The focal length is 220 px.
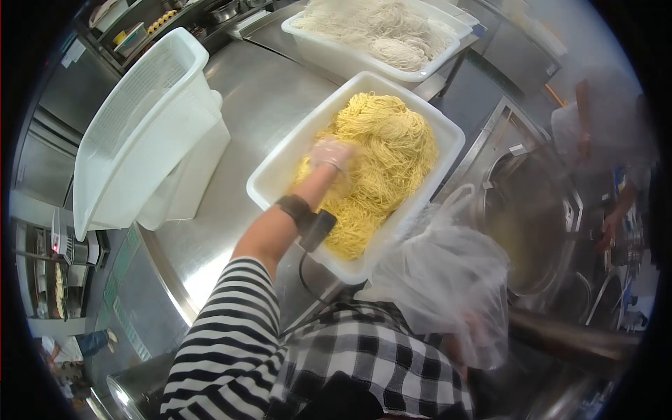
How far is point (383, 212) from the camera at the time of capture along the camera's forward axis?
20.72 inches

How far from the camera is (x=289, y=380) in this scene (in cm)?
13.3

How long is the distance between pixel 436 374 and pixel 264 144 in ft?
2.27

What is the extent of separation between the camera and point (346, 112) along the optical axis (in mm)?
484

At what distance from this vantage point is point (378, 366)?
0.566 feet

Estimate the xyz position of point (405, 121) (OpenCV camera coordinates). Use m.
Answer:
(0.151, -0.205, 0.424)

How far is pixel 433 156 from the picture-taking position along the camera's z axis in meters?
0.48

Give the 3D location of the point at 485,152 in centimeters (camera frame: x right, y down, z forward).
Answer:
(50.7, -21.4, 58.4)

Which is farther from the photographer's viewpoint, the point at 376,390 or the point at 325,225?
the point at 325,225

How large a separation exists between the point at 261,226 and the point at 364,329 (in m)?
0.20

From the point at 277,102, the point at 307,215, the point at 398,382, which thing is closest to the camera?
the point at 398,382

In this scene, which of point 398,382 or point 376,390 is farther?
point 398,382

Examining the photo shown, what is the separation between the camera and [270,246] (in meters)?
0.30

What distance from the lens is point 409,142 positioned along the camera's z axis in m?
0.44

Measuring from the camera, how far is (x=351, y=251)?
1.581 feet

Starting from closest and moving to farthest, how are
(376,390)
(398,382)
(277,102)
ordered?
1. (376,390)
2. (398,382)
3. (277,102)

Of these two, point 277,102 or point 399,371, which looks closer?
point 399,371

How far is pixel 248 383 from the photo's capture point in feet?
0.36

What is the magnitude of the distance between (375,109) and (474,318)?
44.3cm

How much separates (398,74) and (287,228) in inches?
17.83

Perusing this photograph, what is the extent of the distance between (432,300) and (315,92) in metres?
0.80

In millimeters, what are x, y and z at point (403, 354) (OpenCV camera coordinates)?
(75, 157, 197)

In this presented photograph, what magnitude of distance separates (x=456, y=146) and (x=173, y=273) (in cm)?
92.1
